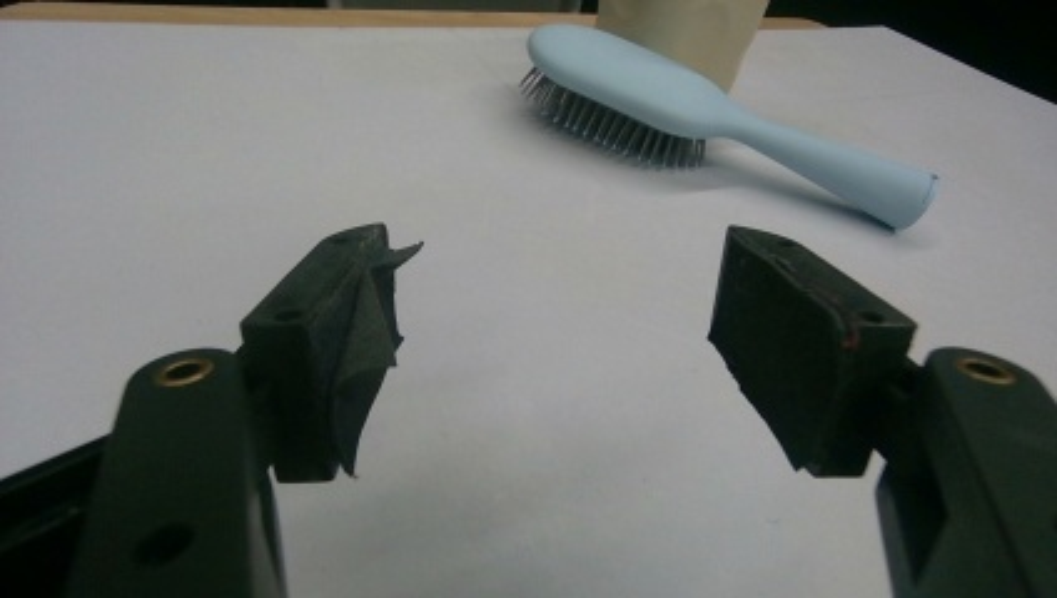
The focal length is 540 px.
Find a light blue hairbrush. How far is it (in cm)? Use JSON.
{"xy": [619, 93], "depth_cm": 27.1}
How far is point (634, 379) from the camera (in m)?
0.182
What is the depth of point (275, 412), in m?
0.077
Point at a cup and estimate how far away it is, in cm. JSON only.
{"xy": [699, 31], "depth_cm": 31.1}
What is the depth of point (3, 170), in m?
0.205
